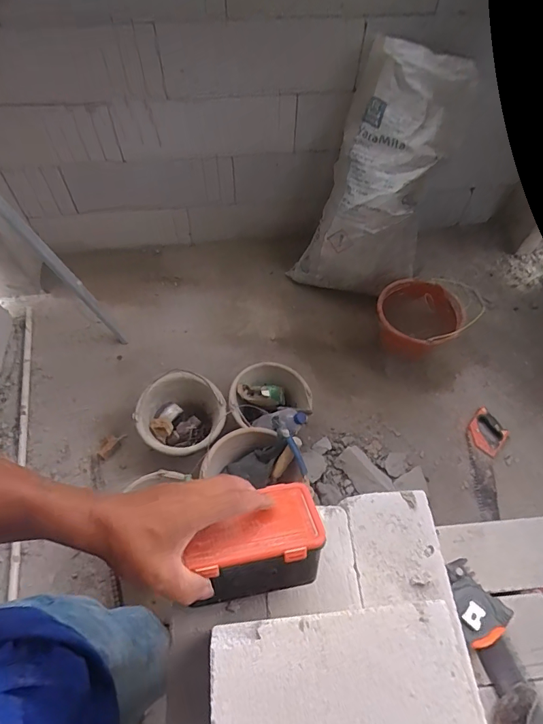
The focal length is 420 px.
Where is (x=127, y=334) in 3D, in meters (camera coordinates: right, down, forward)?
(-0.538, -0.103, 1.574)

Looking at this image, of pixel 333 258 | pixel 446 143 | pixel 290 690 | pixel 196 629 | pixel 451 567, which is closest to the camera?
pixel 290 690

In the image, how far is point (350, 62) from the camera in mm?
1224

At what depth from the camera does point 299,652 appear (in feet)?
1.092

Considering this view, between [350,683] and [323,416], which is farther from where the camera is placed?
[323,416]

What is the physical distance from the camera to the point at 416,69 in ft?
3.694

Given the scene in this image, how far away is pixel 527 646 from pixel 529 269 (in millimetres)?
1524

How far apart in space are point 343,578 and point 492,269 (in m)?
1.632

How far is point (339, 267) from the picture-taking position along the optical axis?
1518mm

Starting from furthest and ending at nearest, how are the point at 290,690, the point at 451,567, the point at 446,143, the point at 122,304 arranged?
the point at 122,304 → the point at 446,143 → the point at 451,567 → the point at 290,690

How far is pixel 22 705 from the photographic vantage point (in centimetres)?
34.7

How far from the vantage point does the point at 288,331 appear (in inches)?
62.56

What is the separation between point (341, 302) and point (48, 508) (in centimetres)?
137.9

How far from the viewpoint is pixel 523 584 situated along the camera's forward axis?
62.9 cm

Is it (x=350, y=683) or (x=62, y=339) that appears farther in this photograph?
(x=62, y=339)

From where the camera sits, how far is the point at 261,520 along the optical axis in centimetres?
40.6

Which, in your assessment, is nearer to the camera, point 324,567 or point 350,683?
point 350,683

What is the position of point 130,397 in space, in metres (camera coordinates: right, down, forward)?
(-0.488, 0.121, 1.455)

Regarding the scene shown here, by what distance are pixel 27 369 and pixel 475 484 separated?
1534mm

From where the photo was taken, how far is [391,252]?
1406mm

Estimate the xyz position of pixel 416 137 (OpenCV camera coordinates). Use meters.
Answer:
(0.417, -0.647, 1.215)

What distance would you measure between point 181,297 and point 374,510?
133.7 cm

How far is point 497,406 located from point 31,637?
1.432 metres
